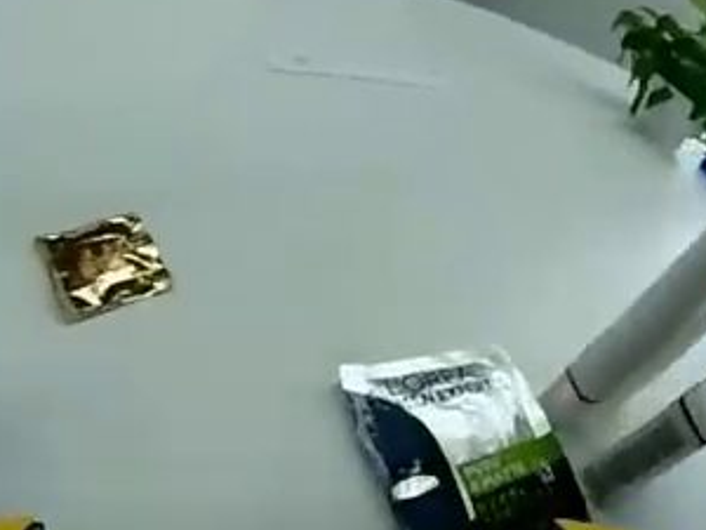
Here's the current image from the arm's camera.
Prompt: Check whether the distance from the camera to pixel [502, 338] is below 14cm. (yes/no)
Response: No.

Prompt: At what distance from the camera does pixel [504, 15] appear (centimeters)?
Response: 279.2cm.

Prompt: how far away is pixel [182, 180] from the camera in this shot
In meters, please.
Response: 0.306m.

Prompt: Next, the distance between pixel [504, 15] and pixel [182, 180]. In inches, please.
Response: 123.0in.

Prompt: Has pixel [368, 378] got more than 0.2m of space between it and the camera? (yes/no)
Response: Yes.

